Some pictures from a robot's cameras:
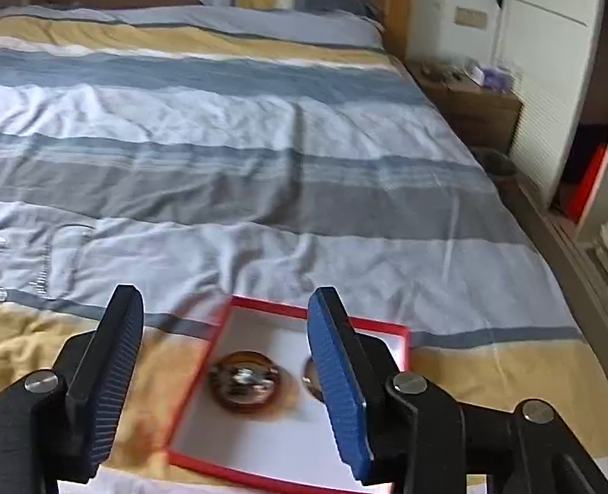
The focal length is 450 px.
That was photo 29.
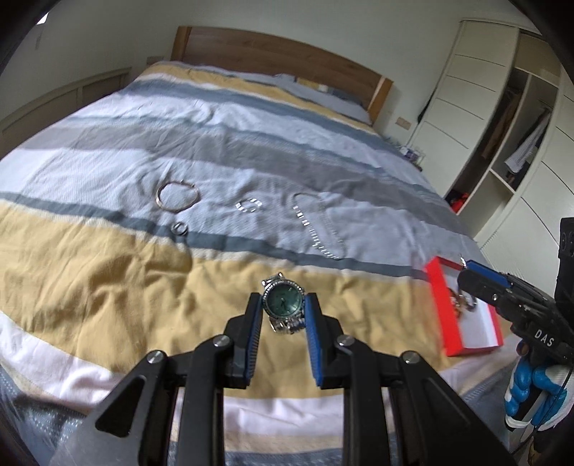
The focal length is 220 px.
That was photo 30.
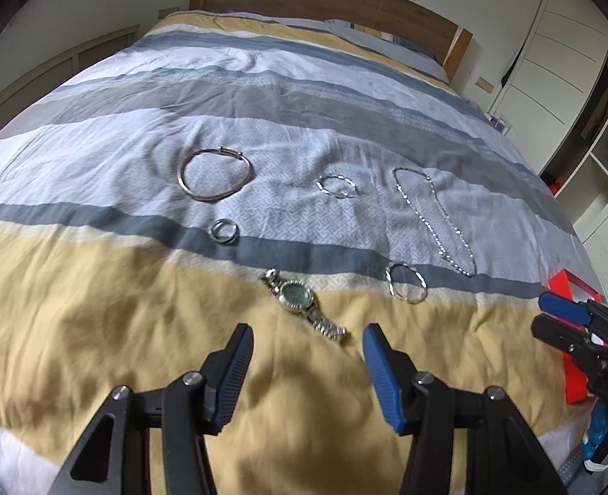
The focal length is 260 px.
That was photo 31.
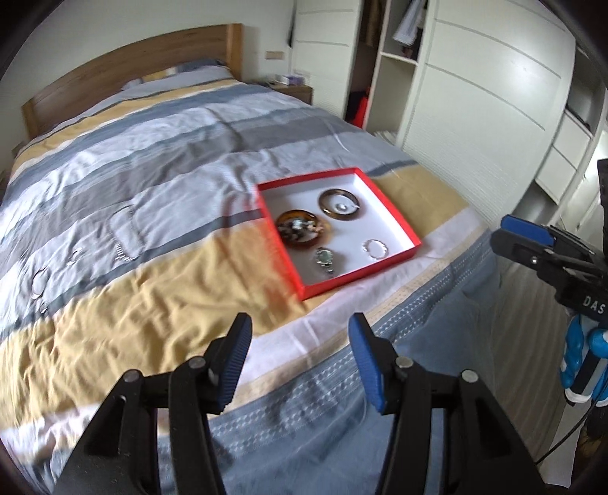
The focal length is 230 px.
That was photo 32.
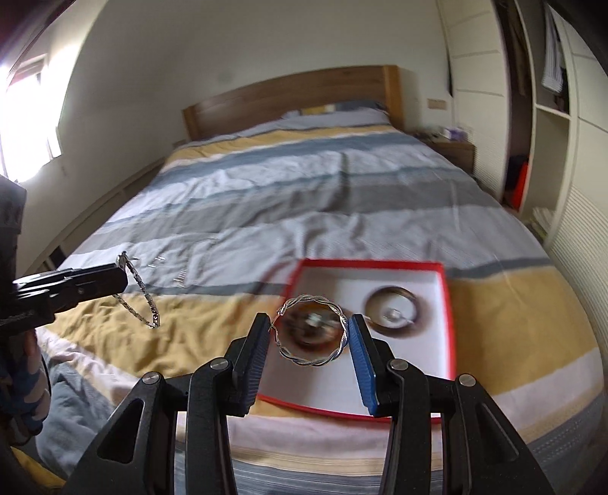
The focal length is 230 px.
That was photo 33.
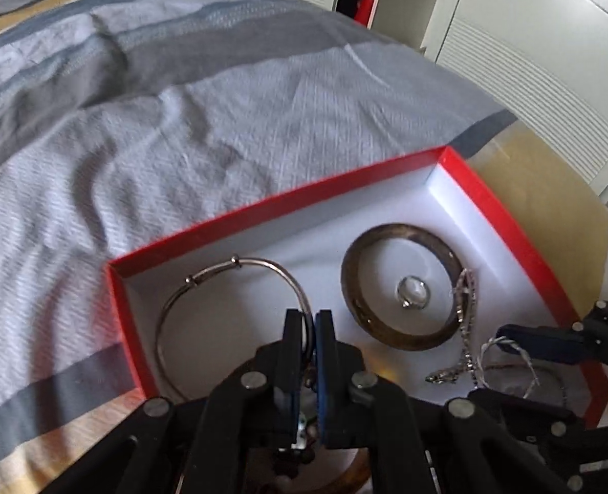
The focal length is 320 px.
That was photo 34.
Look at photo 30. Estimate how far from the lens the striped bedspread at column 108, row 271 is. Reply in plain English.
Its depth is about 0.6 feet.

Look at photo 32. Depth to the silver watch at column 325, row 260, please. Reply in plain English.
1.1 feet, roughly.

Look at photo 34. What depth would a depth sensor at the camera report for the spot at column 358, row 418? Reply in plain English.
The spot at column 358, row 418 sits about 0.2 feet away.

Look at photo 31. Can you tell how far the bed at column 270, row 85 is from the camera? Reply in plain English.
1.3 feet or so.

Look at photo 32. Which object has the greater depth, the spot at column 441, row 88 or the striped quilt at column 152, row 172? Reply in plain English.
I think the spot at column 441, row 88.

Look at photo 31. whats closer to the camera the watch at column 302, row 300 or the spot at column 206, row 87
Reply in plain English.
The watch at column 302, row 300 is closer to the camera.

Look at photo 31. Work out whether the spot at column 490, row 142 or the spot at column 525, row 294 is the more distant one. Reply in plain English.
The spot at column 490, row 142, it's more distant.

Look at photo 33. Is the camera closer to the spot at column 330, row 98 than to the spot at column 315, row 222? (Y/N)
N

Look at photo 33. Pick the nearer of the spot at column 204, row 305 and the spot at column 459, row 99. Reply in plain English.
I'd say the spot at column 204, row 305.

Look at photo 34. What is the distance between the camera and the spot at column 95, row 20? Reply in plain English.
Maybe 1.2 feet.

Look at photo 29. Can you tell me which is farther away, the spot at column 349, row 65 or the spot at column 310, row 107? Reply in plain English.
The spot at column 349, row 65 sits farther back.

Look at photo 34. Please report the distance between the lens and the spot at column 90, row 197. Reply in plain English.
Roughly 0.5 feet from the viewpoint.

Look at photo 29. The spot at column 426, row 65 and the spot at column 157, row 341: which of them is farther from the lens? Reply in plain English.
The spot at column 426, row 65 is the farther one.

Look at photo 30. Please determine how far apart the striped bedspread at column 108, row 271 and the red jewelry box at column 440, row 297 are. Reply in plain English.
My estimate is 1.6 feet.

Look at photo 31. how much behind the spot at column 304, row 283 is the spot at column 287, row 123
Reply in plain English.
Approximately 0.4 feet.

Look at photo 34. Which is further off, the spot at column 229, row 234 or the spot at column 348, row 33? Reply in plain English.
The spot at column 348, row 33 is more distant.

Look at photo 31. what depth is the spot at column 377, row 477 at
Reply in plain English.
It's about 0.3 feet away.

